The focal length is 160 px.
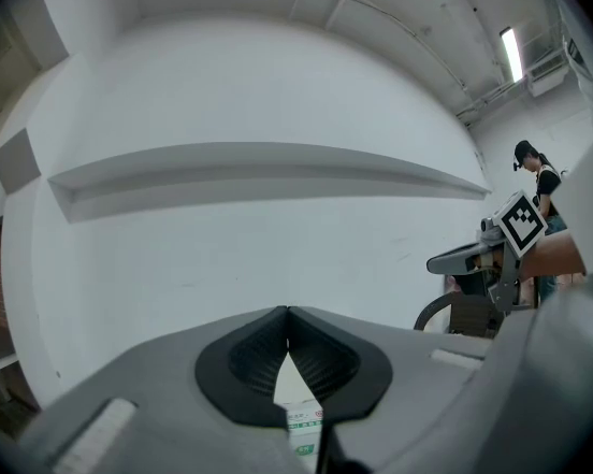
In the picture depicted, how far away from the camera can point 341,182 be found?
0.791 metres

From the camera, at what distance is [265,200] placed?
64.3 centimetres

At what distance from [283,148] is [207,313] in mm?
670

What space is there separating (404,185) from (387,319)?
87.4 cm

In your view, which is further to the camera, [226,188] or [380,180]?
[380,180]

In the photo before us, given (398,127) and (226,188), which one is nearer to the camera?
(226,188)

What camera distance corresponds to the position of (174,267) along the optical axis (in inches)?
19.43

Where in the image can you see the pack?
[303,429]

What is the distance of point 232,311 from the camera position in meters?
0.542

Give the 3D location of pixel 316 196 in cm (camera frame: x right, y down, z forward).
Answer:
(9.2, -18.7, 72.7)

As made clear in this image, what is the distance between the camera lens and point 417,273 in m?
0.922

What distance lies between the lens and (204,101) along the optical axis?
43.3 centimetres

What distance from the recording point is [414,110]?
102.0 centimetres

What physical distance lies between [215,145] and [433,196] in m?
1.604

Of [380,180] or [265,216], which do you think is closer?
[265,216]

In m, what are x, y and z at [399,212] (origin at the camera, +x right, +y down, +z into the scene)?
(0.644, -0.149, 0.923)

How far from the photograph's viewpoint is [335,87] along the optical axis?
682mm

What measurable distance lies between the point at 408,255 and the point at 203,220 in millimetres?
1120
